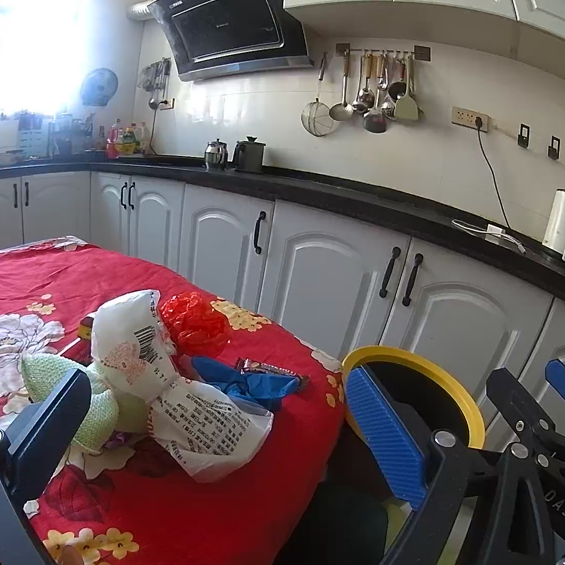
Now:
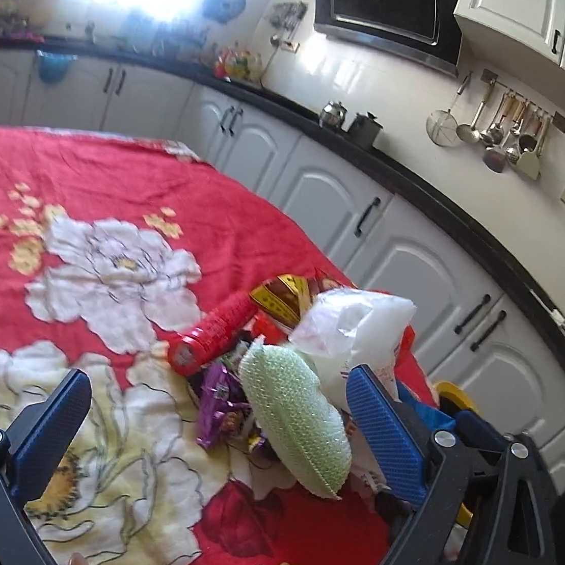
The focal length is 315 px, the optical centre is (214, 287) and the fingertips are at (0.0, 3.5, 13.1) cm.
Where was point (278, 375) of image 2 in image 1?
[36, 372]
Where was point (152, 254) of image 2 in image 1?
[28, 331]
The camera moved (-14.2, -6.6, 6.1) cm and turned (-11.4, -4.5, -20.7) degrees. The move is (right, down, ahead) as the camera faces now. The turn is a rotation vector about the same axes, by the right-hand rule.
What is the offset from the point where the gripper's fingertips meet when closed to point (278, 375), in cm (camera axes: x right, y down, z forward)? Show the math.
In image 1: (36, 372)
Lens distortion: too large to triangulate
Estimated depth ~ 13.2 cm
Right of the camera ~ 2.8 cm
Down from the camera ~ 3.8 cm
From the fingertips = (right, down, depth) - fingertips = (2.8, 3.8, 13.2) - (0.0, 3.5, 13.1) = (2.8, 0.3, 0.1) cm
Between the fingers? maybe
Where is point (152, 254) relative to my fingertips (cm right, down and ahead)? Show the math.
In image 1: (28, 331)
Lens distortion: too large to triangulate
Estimated depth ~ 30.3 cm
Right of the camera ~ -6.2 cm
Down from the camera ~ -3.2 cm
From the fingertips = (right, down, depth) - fingertips = (-6.2, -3.2, 30.3) - (0.0, 3.5, 13.1) = (-6.2, -6.7, 17.2) cm
Between the fingers? no
